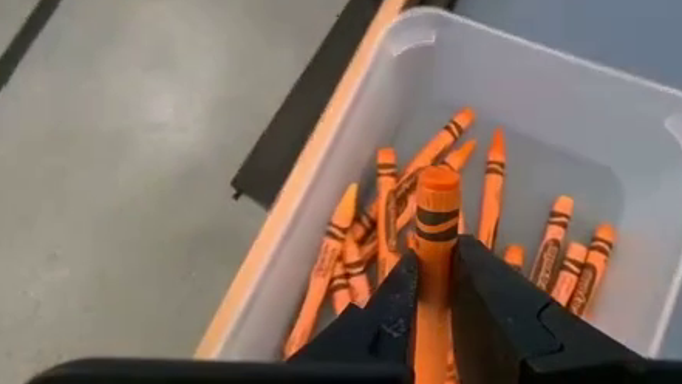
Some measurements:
The estimated depth of the orange crayon seen at (436, 209) from the camera is 9.5 centimeters.
The estimated depth of the spot at (45, 143) from the camera is 129.4 centimeters.
The estimated depth of the spot at (543, 298) from the camera is 7.3 centimeters.
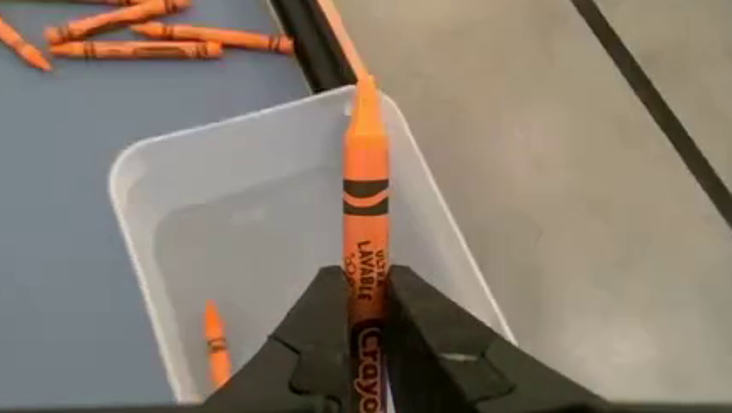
The estimated depth of the spot at (87, 96) from the camera is 27.9 centimeters.
The estimated depth of the spot at (727, 65) from the camera is 167.8 centimeters.
The estimated depth of the spot at (627, 337) from the camera is 125.5 centimeters.
